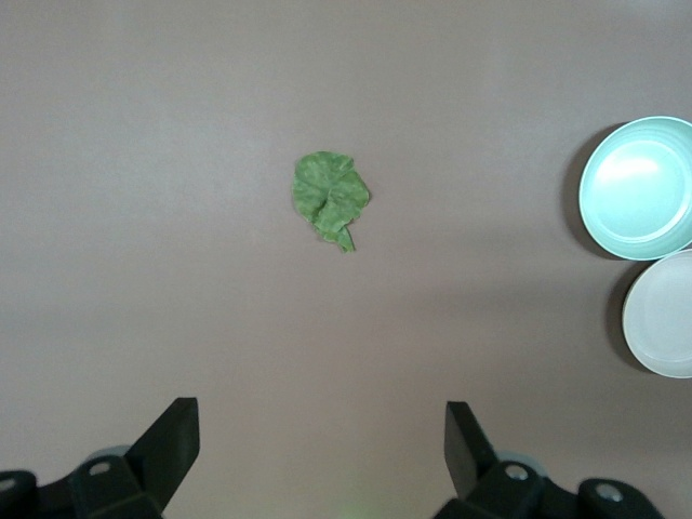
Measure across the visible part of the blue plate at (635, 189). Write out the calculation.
True size ≈ 19.4 cm
Edges: (635, 120), (635, 258)
Size in pixels = 258 - 120 = 138 px
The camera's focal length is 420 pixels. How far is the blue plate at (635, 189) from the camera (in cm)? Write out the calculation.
Distance from the camera = focal length · true size / size in pixels = 420 · 19.4 / 138 = 59.0 cm
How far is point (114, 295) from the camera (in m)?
0.63
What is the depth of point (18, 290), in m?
0.62
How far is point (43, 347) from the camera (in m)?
0.64
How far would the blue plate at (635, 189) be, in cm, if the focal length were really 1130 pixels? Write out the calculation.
Distance from the camera = focal length · true size / size in pixels = 1130 · 19.4 / 138 = 158.9 cm
